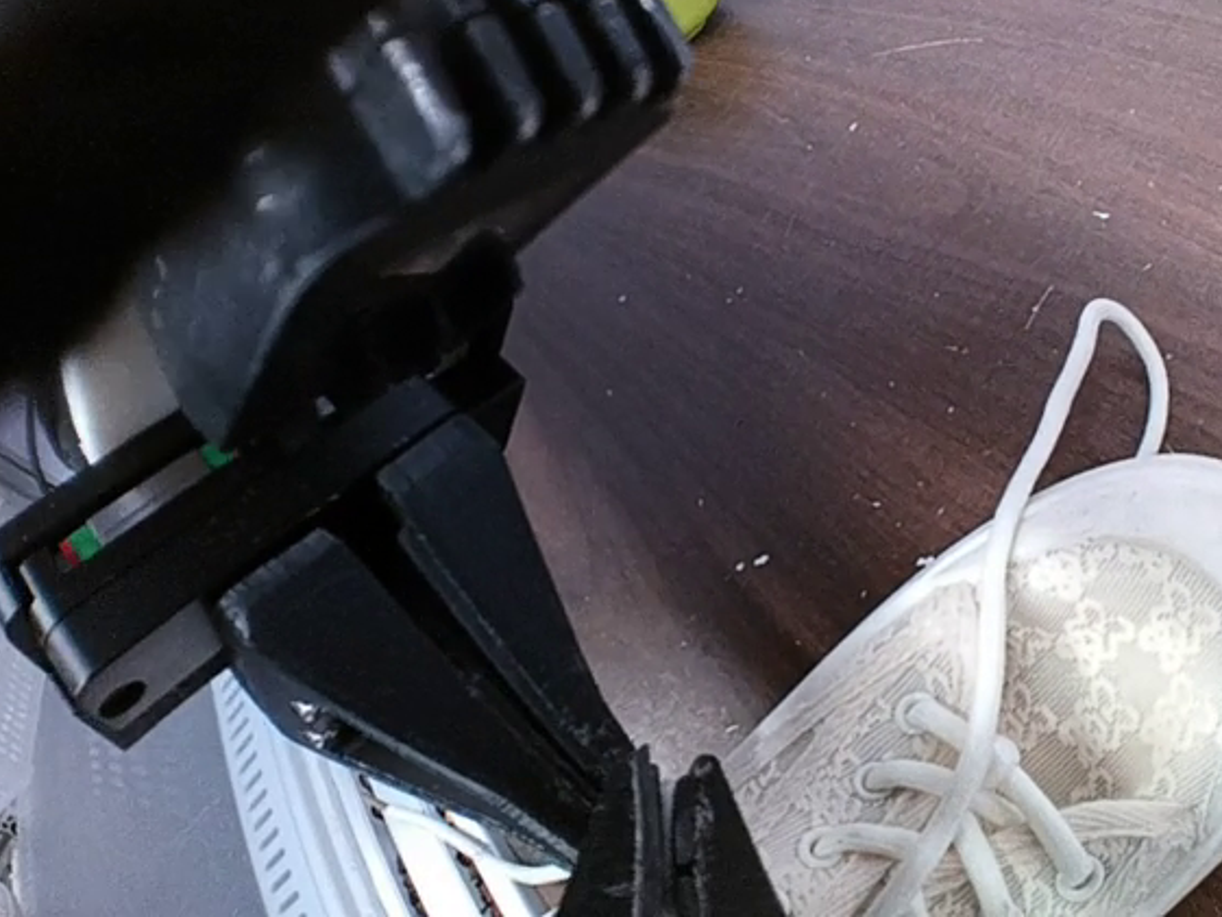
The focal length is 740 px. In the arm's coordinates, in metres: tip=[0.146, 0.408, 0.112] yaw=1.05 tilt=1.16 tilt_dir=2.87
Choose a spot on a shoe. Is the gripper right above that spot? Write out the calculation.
Shoe: pixel (1074, 708)
Where the gripper would land: (788, 808)
Gap right in the image ≈ 0.055 m
Gap up in the image ≈ 0.011 m
Image right, in the arm's axes = (cos(yaw), sin(yaw)) = (cos(1.05), sin(1.05)) = (0.498, 0.867)
Image up, in the arm's axes = (-sin(yaw), cos(yaw)) = (-0.867, 0.498)
Move = gap right * image right + gap up * image up = 0.055 * (0.498, 0.867) + 0.011 * (-0.867, 0.498) = (0.018, 0.053) m
Target = tip + move = (0.146, 0.408) + (0.018, 0.053) = (0.164, 0.461) m
Distance to move = sqrt(0.018^2 + 0.053^2) = 0.056 m
Lined up (within 0.02 m)? 0.056 >= 0.02, so no
